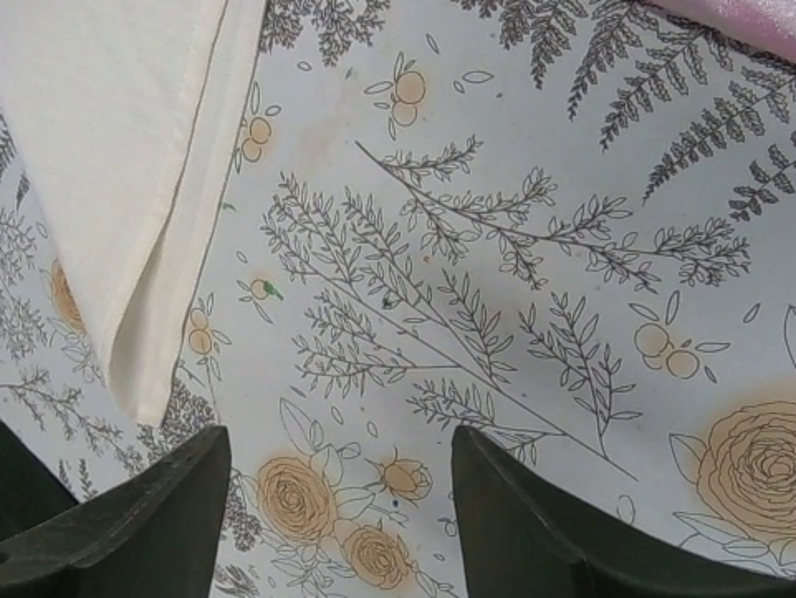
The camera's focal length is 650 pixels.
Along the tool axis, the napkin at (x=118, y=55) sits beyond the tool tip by 180 millimetres.
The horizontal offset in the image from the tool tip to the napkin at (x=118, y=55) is 91 millimetres to the left.
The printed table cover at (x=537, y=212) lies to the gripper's right.
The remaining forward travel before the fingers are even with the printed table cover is 75 millimetres.
